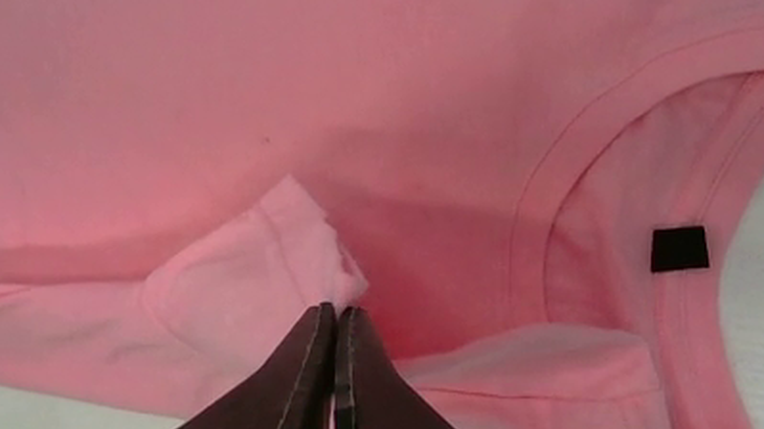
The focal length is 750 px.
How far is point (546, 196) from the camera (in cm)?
30.1
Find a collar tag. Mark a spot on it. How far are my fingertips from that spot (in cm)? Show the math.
Where the fingertips would meet: at (336, 325), depth ~ 14.9 cm
Collar tag: at (678, 248), depth ~ 28.0 cm
Forward = object depth - fingertip depth = 28.0 - 14.9 = 13.1 cm
Right of the fingertips ~ 12.2 cm
Down from the fingertips ~ -1.4 cm
Straight-line distance = sqrt(forward**2 + right**2 + down**2) = sqrt(13.1**2 + 12.2**2 + (-1.4)**2) = 18.0 cm
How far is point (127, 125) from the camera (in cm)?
39.1
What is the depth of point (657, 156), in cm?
28.0
